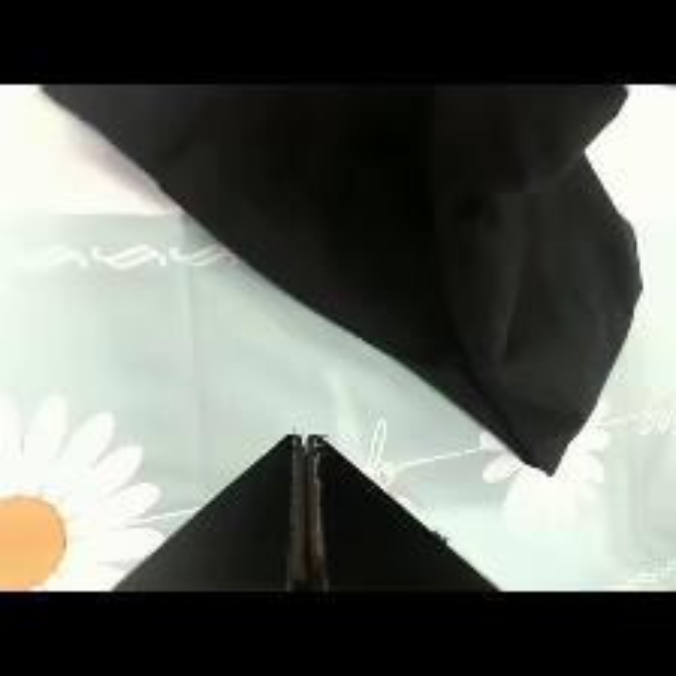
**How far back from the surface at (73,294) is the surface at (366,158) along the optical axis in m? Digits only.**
0.080

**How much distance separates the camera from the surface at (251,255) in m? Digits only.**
0.343

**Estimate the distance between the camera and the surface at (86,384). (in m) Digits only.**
0.301

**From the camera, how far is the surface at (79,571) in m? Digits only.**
0.297

